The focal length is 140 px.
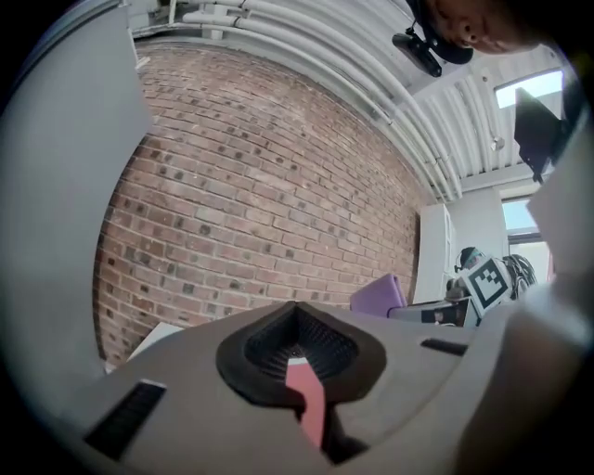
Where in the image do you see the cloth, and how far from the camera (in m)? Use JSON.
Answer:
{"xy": [380, 296], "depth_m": 0.218}

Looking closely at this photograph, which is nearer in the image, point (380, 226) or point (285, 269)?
point (285, 269)

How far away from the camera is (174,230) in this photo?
43.2 centimetres

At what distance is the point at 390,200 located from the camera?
1.022 meters

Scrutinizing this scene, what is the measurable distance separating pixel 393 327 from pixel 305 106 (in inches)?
44.54

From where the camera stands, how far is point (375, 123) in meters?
1.090

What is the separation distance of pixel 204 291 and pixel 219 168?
50.2 cm

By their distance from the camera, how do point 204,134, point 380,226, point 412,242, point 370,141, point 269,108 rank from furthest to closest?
point 412,242, point 370,141, point 380,226, point 269,108, point 204,134

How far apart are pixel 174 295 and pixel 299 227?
1.960 ft

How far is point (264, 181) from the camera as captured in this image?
0.594 metres

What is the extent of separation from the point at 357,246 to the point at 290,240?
1.441 ft

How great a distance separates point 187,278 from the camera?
440 millimetres

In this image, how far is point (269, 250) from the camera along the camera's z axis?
1.912 ft

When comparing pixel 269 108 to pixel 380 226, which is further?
pixel 380 226

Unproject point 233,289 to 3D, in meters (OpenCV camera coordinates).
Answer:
(-0.244, 0.218, 0.509)

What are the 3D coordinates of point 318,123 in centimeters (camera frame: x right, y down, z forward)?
(15.4, -72.3, 76.2)

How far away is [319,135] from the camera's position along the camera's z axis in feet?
2.471

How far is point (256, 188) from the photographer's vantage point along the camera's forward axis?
1.890ft
